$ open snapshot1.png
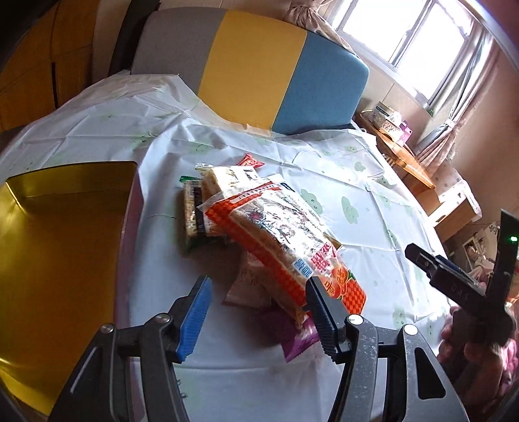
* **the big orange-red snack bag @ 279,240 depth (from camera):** 190mm
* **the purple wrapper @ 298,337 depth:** 169mm
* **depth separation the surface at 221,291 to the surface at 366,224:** 166mm
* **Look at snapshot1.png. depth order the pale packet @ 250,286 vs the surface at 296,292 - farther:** the pale packet @ 250,286
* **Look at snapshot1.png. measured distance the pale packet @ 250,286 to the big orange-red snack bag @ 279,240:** 56mm
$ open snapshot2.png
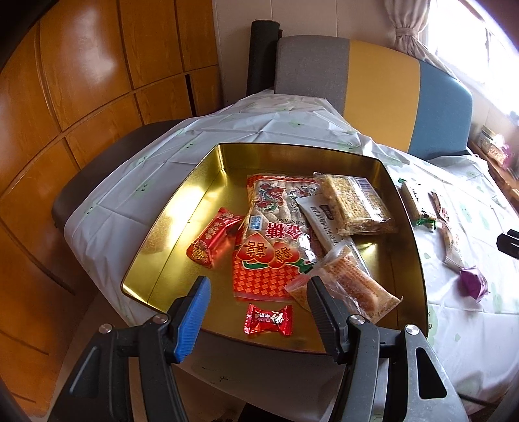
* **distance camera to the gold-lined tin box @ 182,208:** 249mm
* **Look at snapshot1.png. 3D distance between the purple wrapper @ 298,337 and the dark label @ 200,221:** 162mm
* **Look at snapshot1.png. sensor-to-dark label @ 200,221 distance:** 220mm
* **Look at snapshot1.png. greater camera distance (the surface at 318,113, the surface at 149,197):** the surface at 318,113
